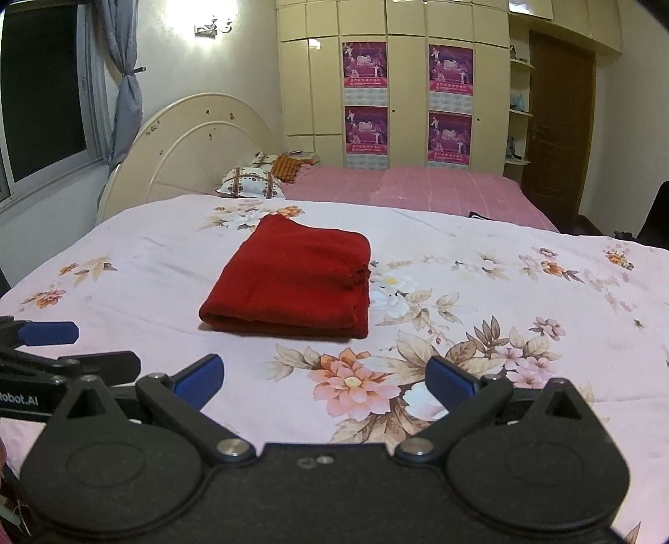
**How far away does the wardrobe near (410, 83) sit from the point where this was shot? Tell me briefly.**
About 2.17 meters.

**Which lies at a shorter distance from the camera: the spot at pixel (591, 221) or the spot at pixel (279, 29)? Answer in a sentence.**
The spot at pixel (279, 29) is closest.

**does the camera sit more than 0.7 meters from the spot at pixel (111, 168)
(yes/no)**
Yes

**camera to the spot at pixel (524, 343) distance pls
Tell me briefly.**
Maybe 0.34 meters.

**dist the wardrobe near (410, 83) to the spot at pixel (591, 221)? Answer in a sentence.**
It's about 2.54 meters.

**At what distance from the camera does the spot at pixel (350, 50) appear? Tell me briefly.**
Roughly 2.10 meters.

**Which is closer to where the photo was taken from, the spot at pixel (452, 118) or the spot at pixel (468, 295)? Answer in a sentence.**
The spot at pixel (468, 295) is nearer the lens.

